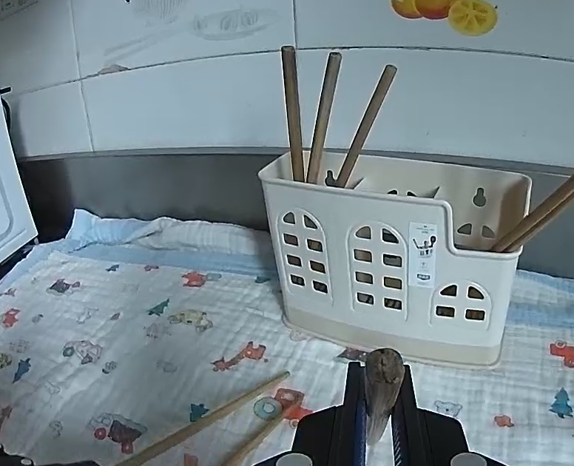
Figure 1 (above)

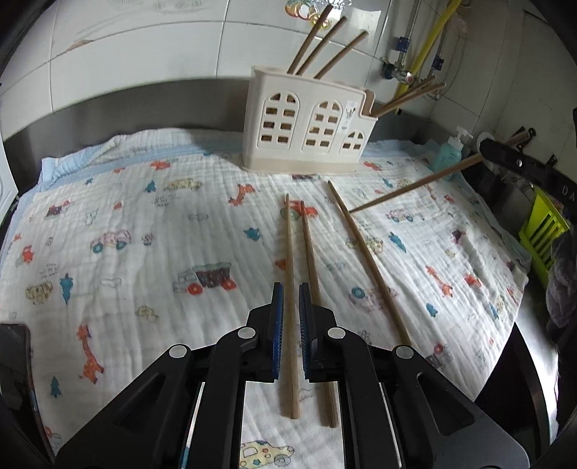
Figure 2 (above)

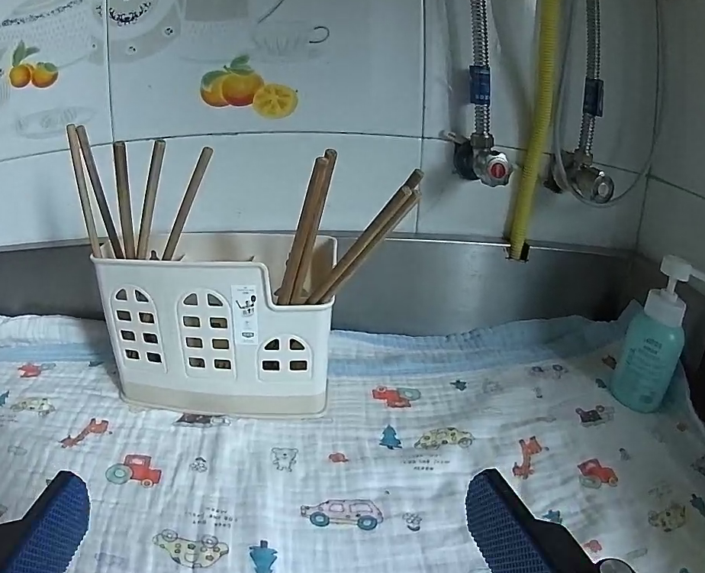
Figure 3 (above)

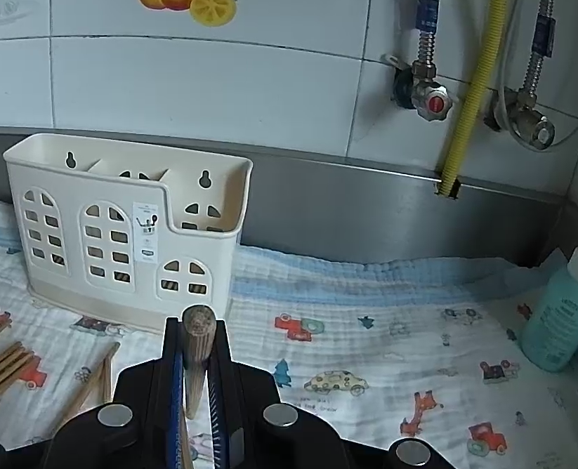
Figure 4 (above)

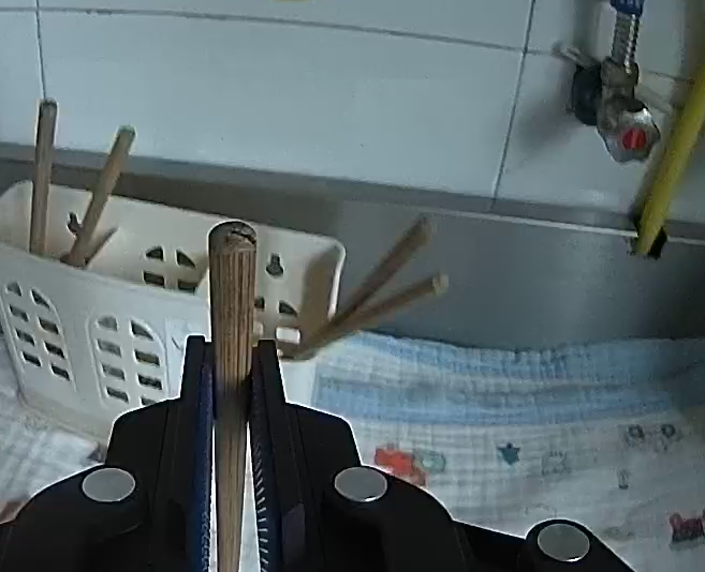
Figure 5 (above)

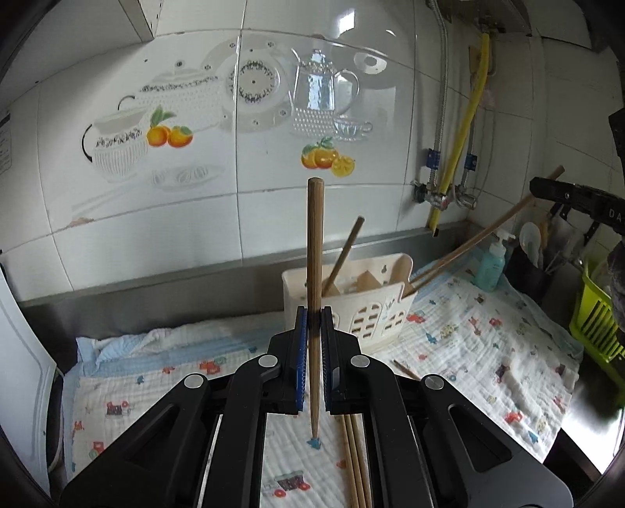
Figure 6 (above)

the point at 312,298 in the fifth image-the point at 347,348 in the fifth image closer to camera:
point at 312,298 in the fifth image
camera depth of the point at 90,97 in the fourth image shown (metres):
0.417
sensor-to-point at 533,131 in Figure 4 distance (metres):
0.380
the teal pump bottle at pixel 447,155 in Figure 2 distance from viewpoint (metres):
0.459
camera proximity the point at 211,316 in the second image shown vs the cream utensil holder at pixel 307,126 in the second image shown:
point at 211,316 in the second image shown
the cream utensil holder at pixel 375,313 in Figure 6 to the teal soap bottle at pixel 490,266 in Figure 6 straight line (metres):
0.409
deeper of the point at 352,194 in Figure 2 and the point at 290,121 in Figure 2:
point at 352,194 in Figure 2
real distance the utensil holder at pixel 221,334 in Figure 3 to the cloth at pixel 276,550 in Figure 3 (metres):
0.171
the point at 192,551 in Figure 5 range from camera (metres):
0.071
